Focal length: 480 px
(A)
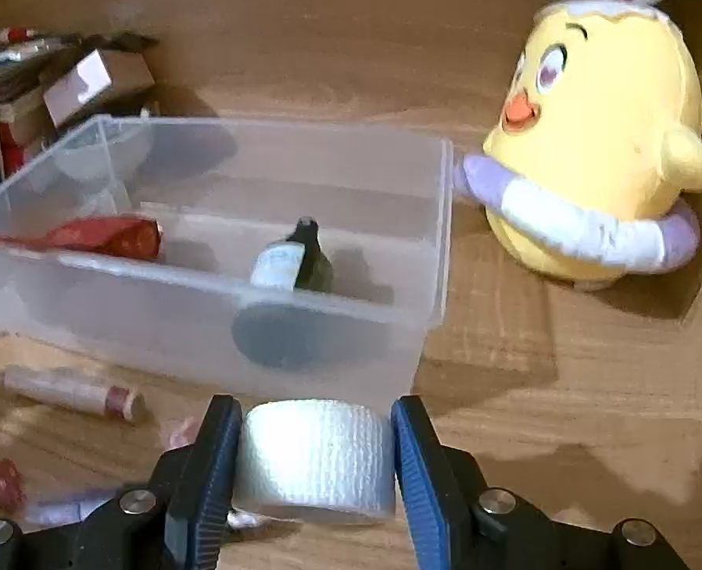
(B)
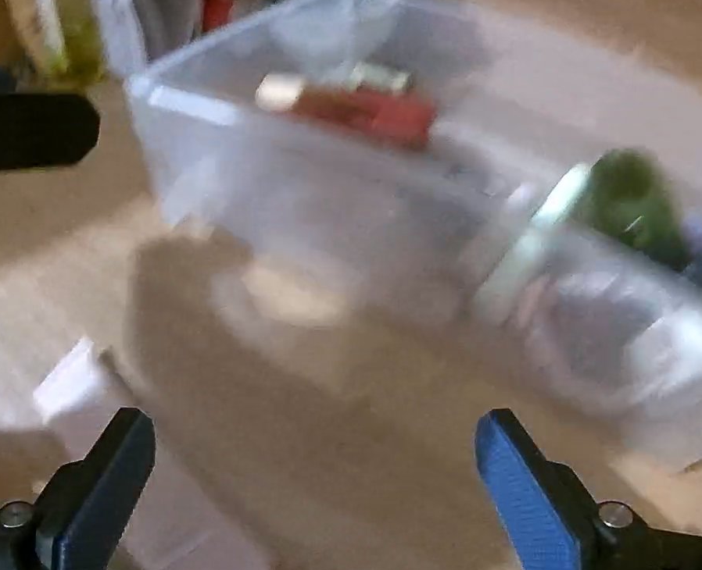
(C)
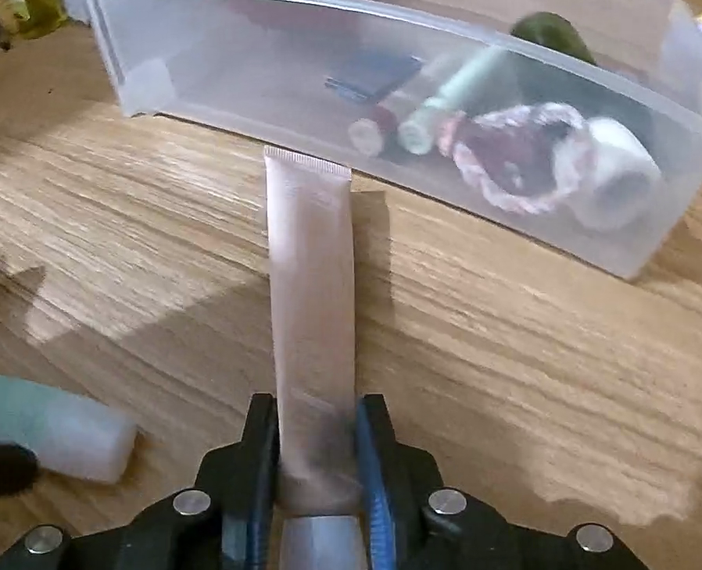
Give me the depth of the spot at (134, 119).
I'd estimate 22.1 centimetres.
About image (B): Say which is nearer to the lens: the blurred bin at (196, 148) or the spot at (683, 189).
The blurred bin at (196, 148).
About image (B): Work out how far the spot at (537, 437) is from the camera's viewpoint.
Approximately 15.4 centimetres.
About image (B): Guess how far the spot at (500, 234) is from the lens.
Approximately 12.3 centimetres.
